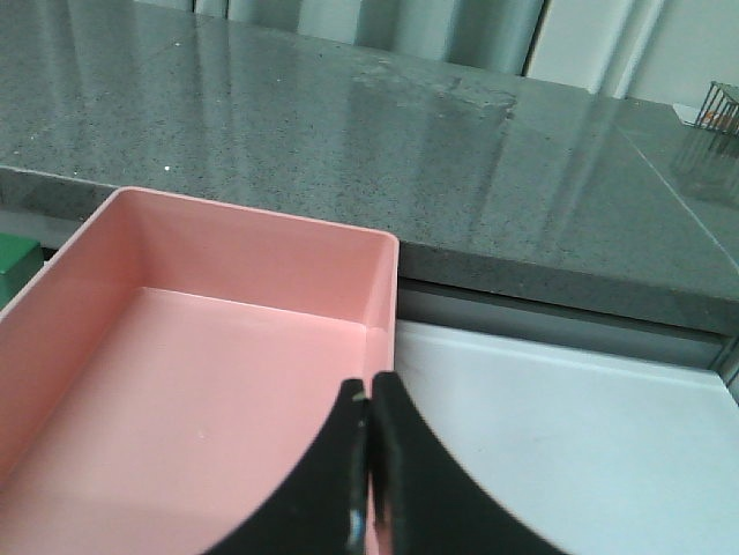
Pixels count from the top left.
Input: Estimate the camera's range to pixel <233, 281>. Spell it out.
Output: fifty-two centimetres
Input: how far away is pixel <234, 86> from the camera in this shot
Spell it out.
Output: seventy-four centimetres
Input: Which lies at a shorter distance from the camera: pixel <654, 202> or pixel <424, 49>?
Output: pixel <654, 202>
Input: How far into the scene is pixel <50, 100>, counting from the camera? Spell it out.
Output: sixty centimetres
Input: Depth reading at pixel <562, 433>? Spell it out.
Output: forty-seven centimetres
Input: Tell me the distance from the camera to pixel <60, 363>. Spell it out.
Output: forty centimetres
Input: How much is the distance from pixel <50, 100> to pixel <234, 86>? Spell it out.
Output: twenty-two centimetres
